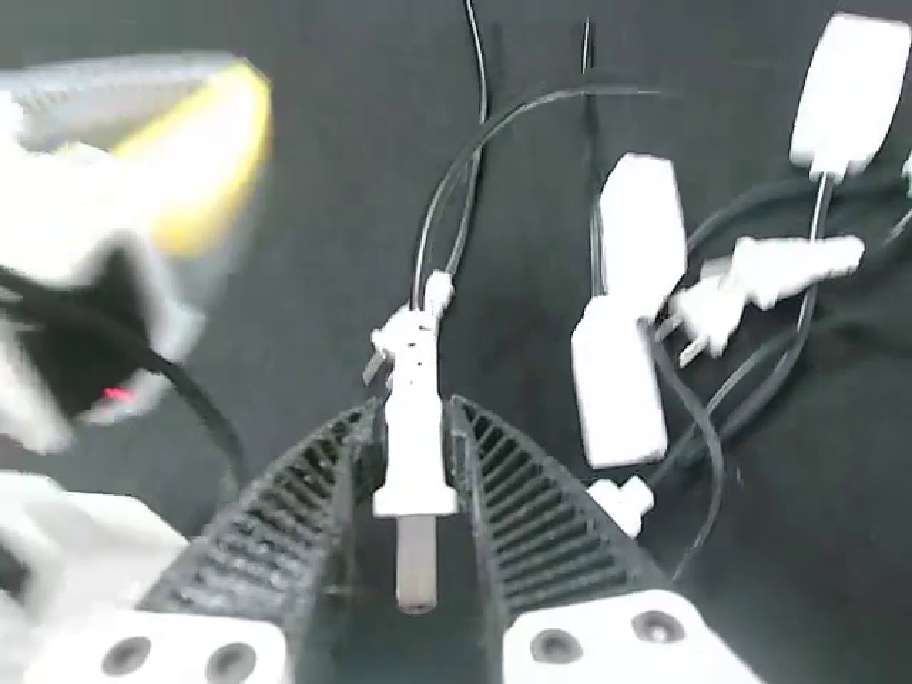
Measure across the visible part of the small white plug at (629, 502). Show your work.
True size ~ 1.7 cm
Endpoints: (606, 479), (643, 516)
Size in pixels = sqrt((643 - 606)**2 + (516 - 479)**2) = 52 px
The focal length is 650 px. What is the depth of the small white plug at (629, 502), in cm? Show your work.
Depth = focal length * true size / size in pixels = 650 * 1.7 / 52 = 21.2 cm
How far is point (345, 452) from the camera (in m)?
0.11
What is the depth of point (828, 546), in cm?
21.7
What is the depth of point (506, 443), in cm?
11.7
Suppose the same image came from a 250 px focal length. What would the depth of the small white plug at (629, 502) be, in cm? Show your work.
Depth = focal length * true size / size in pixels = 250 * 1.7 / 52 = 8.2 cm
